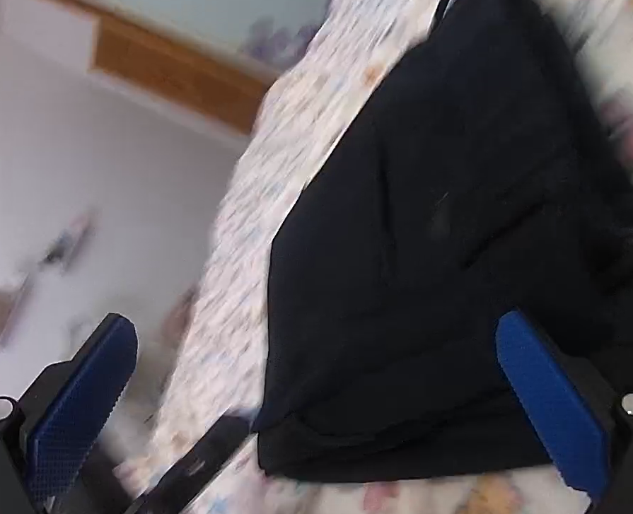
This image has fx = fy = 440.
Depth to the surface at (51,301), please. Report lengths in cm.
234.3cm.
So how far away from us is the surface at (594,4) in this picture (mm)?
143mm.
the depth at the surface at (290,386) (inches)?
10.4in.
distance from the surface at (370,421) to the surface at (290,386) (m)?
0.102m.
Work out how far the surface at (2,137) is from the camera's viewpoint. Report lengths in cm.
258.8cm.
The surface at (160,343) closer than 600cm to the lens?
Yes.
